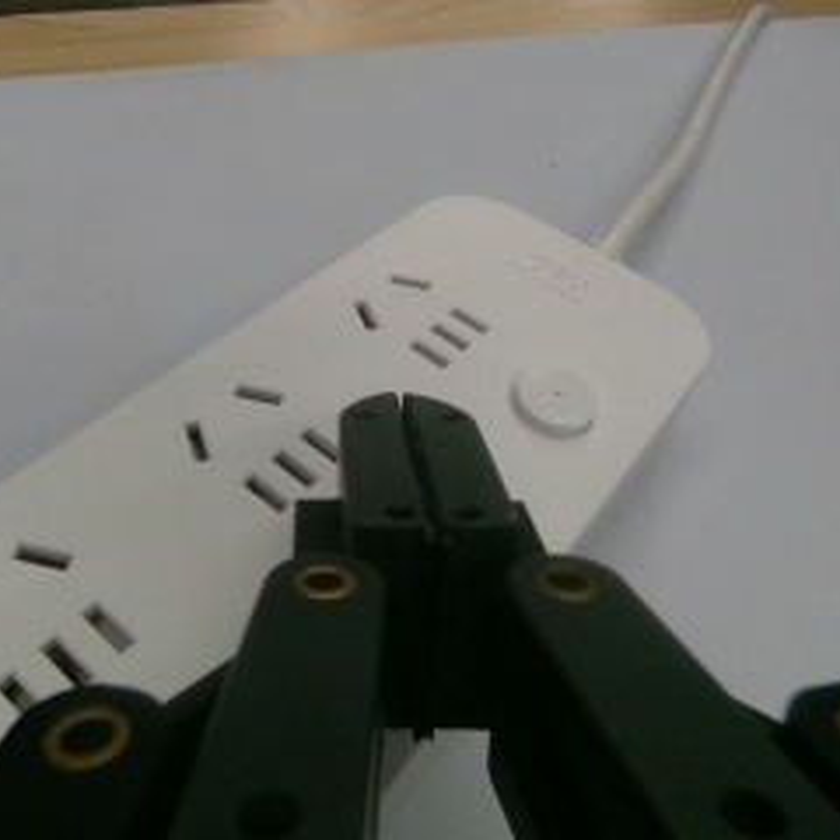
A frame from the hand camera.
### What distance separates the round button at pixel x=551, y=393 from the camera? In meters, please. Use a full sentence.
In this image, the depth of the round button at pixel x=551, y=393 is roughly 0.129 meters.

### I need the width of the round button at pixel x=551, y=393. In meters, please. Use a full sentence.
The breadth of the round button at pixel x=551, y=393 is about 0.014 meters.

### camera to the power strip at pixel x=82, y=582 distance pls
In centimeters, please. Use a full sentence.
The camera is separated from the power strip at pixel x=82, y=582 by 10.0 centimeters.

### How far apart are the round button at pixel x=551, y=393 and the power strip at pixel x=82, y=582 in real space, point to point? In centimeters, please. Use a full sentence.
The distance from the round button at pixel x=551, y=393 to the power strip at pixel x=82, y=582 is 8.1 centimeters.

